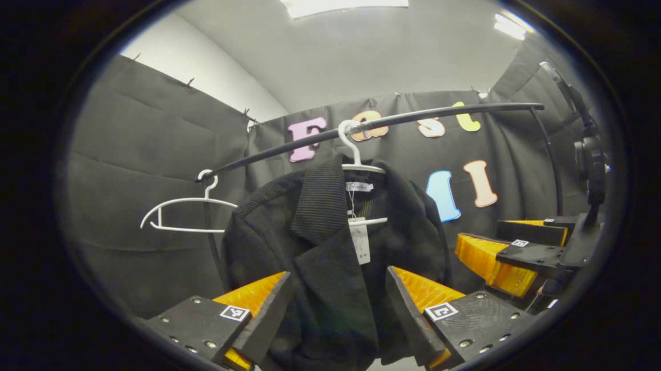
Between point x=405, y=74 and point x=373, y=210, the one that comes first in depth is point x=373, y=210.
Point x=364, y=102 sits 114.9 cm from the camera.
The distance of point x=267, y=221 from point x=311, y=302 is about 12.9 cm.
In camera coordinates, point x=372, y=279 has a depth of 27.8 cm.
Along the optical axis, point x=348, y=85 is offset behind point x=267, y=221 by 189.2 cm.
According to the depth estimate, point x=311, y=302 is 18.3 cm from the camera.
